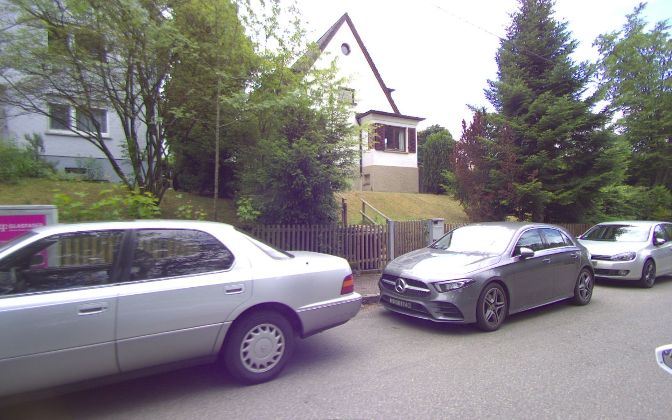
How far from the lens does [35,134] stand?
1073 cm

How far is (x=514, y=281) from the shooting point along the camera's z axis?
5041mm

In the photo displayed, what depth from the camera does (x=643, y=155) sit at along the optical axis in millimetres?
20416

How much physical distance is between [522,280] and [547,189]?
984 centimetres

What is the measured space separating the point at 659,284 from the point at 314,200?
7.97 meters

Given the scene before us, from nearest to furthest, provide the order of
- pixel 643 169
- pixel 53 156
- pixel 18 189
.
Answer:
pixel 18 189 < pixel 53 156 < pixel 643 169

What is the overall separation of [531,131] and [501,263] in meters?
8.73

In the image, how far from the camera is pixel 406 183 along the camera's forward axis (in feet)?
69.1

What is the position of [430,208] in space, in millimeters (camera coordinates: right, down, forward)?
(4330, -177, 16217)

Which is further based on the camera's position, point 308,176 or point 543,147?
point 543,147

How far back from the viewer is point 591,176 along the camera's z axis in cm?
1146

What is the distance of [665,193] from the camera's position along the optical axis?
21.0 metres

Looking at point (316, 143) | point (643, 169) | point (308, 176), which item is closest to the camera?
point (308, 176)

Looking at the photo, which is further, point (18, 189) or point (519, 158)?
point (519, 158)

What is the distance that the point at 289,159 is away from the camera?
21.2 ft

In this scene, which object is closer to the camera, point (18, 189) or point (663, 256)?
point (663, 256)

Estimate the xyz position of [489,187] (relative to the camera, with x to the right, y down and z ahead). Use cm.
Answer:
(556, -89, 1269)

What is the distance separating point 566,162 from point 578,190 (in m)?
1.13

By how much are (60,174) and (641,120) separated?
28.6 metres

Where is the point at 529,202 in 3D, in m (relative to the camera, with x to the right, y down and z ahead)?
(6.82, -0.33, 12.31)

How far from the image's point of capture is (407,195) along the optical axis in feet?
55.8

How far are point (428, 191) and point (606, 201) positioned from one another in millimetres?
8781

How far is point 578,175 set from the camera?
12.2 meters
